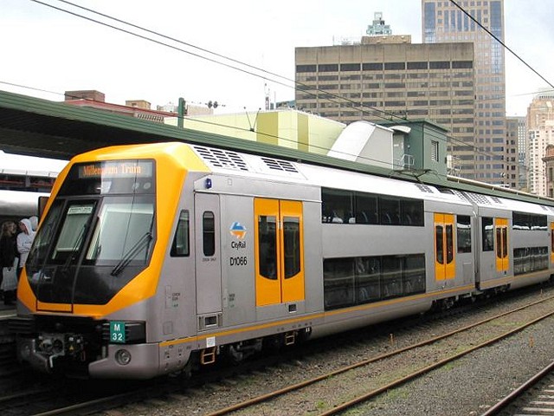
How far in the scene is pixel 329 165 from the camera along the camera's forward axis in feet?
54.6

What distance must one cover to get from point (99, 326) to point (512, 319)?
12331 millimetres

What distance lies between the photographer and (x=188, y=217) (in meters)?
8.59

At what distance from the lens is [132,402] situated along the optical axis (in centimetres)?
844

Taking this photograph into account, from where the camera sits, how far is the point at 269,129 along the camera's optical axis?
155 feet

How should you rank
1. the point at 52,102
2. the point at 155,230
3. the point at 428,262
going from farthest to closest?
1. the point at 428,262
2. the point at 52,102
3. the point at 155,230

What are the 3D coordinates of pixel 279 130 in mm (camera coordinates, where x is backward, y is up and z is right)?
(-46688, 5229, 146)

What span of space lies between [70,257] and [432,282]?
9.36 m

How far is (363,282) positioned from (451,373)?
2777mm

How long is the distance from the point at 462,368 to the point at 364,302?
2.43 metres

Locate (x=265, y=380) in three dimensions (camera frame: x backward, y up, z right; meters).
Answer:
(-9.94, -2.48, -0.17)

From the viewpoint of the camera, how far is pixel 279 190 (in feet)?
34.0

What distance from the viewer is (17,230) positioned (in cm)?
1231

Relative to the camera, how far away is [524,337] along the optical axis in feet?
46.2

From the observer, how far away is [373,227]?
13.0 m

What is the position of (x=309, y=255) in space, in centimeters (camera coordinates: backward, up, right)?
(-1095, -75, 51)

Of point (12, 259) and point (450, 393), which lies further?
point (12, 259)

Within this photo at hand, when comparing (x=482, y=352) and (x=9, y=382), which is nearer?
(x=9, y=382)

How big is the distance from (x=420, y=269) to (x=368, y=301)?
2644 millimetres

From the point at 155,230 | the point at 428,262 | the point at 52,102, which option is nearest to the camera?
the point at 155,230

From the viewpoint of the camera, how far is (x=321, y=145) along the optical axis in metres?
47.1

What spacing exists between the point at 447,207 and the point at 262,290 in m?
8.19

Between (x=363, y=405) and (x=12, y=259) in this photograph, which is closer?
(x=363, y=405)
